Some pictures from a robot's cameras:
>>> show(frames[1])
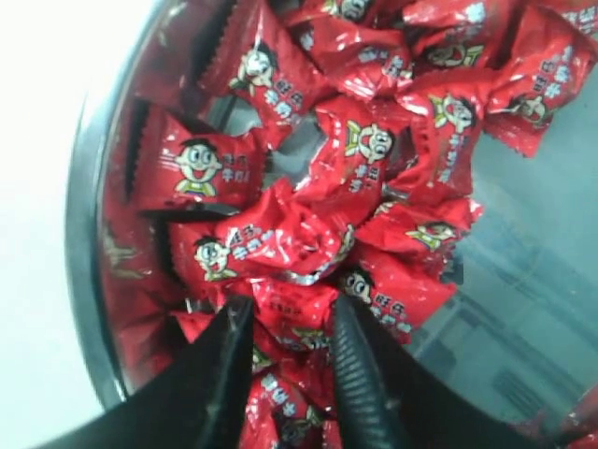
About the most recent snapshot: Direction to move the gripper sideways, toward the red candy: right.
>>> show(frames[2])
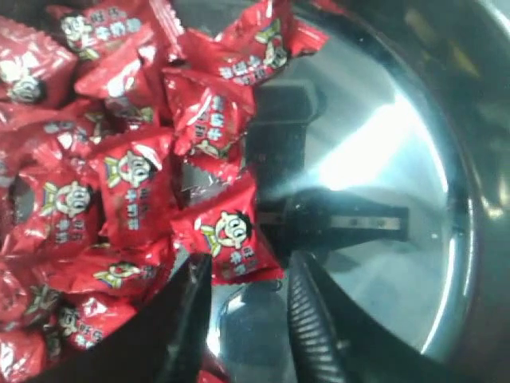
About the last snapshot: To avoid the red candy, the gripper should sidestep right.
